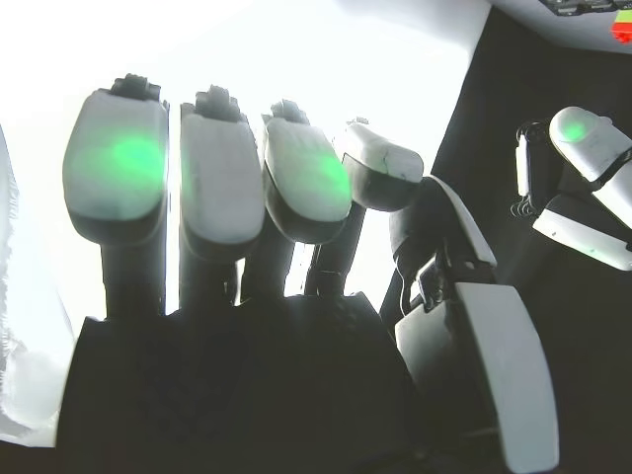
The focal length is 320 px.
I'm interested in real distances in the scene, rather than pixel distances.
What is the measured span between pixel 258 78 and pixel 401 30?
207 millimetres

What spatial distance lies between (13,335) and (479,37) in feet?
2.403

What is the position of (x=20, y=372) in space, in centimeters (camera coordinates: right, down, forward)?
(-35.2, 14.0, 35.0)

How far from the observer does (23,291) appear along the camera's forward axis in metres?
0.334

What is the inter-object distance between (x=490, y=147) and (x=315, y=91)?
0.347 m

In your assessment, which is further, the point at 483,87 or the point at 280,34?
the point at 483,87

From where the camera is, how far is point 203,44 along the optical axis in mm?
329

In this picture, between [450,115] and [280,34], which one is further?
[450,115]

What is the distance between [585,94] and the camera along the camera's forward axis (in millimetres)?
505

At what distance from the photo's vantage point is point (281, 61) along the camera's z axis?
368 mm

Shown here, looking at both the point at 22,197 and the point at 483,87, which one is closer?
the point at 22,197

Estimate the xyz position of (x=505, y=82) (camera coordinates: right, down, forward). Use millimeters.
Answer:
(311, -286, 503)

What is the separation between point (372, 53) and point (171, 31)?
0.807ft

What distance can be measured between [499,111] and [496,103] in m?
0.015

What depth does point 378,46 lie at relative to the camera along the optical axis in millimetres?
405

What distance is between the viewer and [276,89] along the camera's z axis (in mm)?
380

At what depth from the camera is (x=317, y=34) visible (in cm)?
36.9

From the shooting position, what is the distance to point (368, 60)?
0.410 metres

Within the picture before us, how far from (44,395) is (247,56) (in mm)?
484

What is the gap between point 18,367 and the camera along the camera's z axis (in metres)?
0.347

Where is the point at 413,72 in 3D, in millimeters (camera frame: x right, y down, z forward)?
(137, -261, 443)
